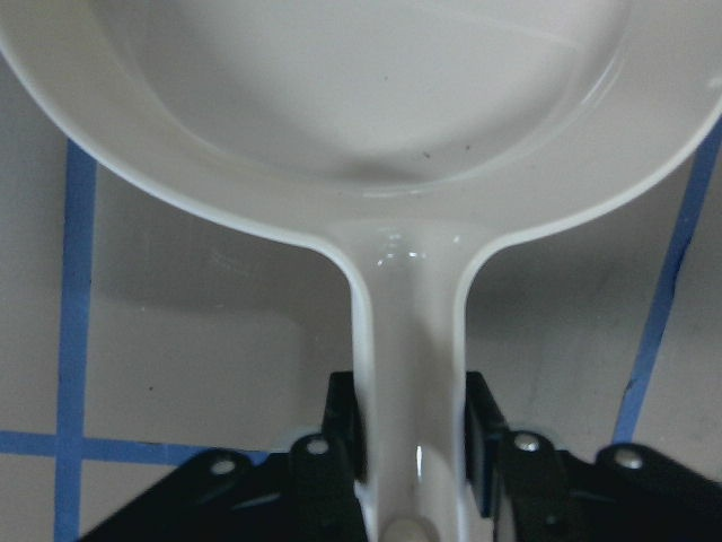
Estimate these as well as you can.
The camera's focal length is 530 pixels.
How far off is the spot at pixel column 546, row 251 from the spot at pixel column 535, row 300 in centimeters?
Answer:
2.1 centimetres
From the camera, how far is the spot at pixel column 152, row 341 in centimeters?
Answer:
20.1 centimetres
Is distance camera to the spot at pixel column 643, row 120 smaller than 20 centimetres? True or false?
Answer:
True
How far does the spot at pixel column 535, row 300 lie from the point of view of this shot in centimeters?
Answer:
21.9 centimetres
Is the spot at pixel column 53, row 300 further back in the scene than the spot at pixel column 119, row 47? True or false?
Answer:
True
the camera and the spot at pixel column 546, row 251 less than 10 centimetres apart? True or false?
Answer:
False
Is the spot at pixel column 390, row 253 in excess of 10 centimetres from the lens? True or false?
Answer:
True
